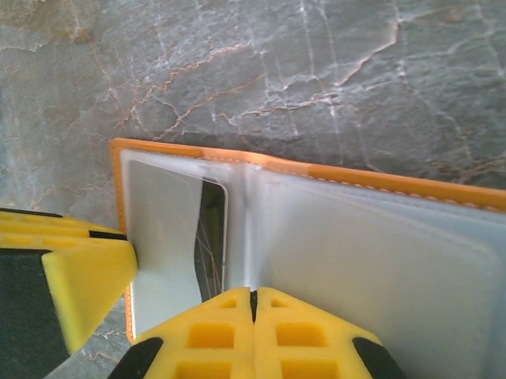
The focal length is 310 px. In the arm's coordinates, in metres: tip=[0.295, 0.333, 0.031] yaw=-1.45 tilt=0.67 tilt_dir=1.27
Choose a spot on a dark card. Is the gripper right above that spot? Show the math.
Dark card: at (212, 229)
Spot straight below the gripper: (273, 290)
Gap right in the image ≈ -0.025 m
Gap up in the image ≈ 0.016 m
Image right, in the arm's axes = (cos(yaw), sin(yaw)) = (cos(-1.45), sin(-1.45)) = (0.121, -0.993)
Image up, in the arm's axes = (-sin(yaw), cos(yaw)) = (0.993, 0.121)
Move = gap right × image right + gap up × image up = -0.025 × (0.121, -0.993) + 0.016 × (0.993, 0.121) = (0.013, 0.027) m
Goal = tip + move = (0.295, 0.333) + (0.013, 0.027) = (0.308, 0.360) m
Length of the move = √(0.013² + 0.027²) = 0.030 m
Lined up (within 0.02 m)? 0.030 ≥ 0.02, so no
